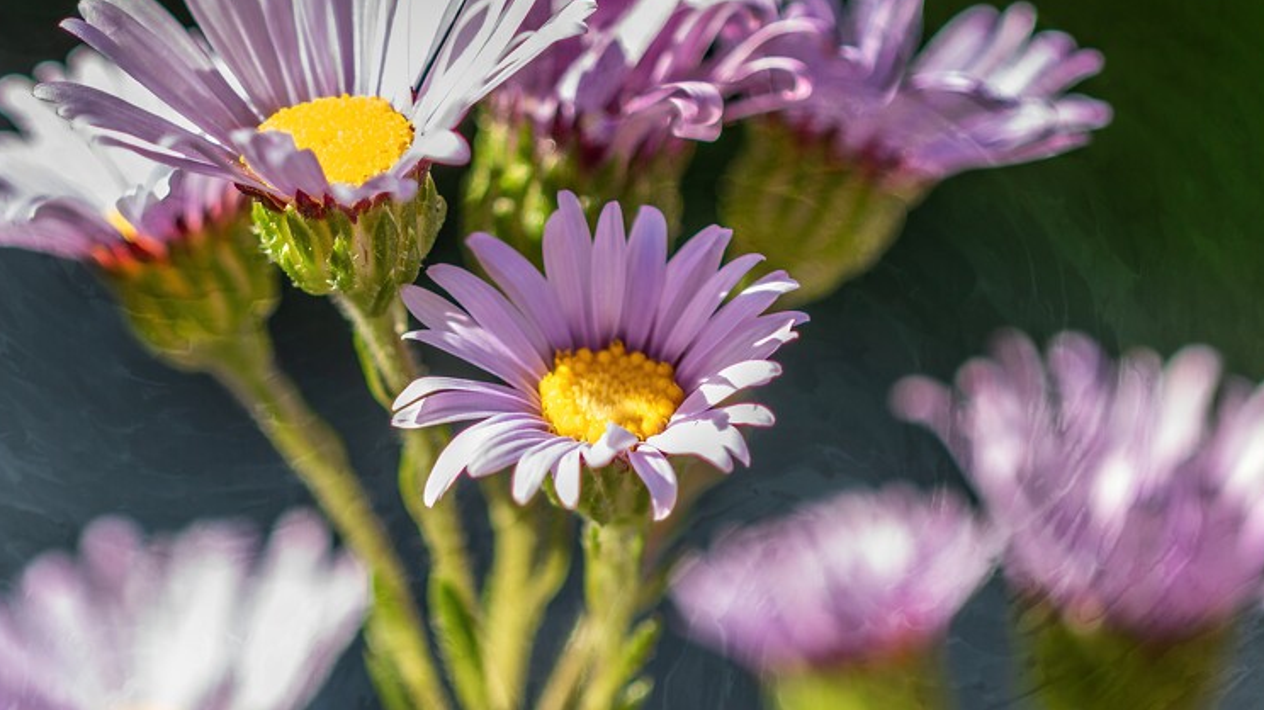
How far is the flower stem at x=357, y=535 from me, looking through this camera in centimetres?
around 15.9 centimetres
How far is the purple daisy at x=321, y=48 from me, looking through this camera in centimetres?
around 14.4 centimetres
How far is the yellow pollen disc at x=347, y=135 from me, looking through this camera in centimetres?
around 13.9 centimetres
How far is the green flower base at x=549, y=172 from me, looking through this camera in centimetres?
around 14.6 centimetres
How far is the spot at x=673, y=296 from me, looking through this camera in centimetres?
around 13.8 centimetres
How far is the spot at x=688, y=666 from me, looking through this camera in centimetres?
around 16.4 centimetres
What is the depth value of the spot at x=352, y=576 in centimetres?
around 16.1 centimetres
